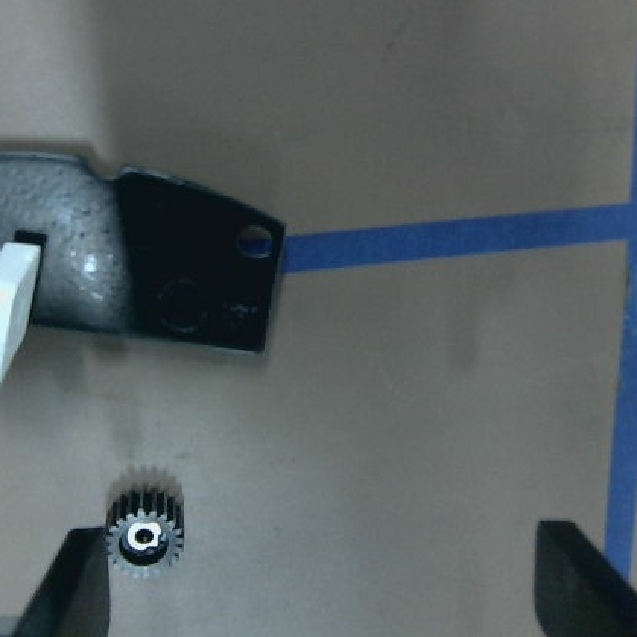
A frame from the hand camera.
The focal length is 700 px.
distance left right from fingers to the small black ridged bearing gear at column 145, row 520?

It comes to 4.7 cm left.

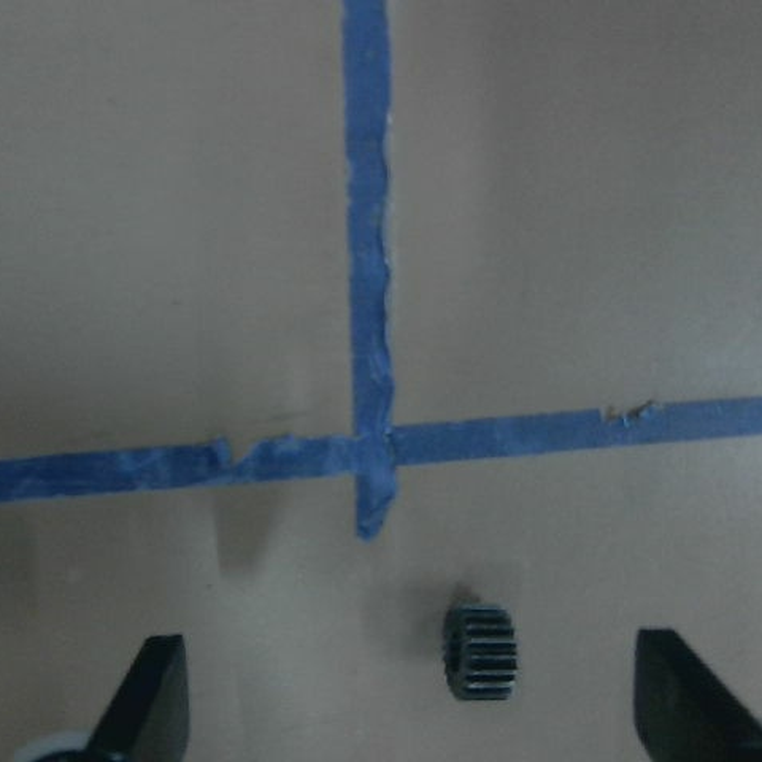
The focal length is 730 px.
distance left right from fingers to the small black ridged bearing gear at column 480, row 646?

It comes to 1.8 cm right.

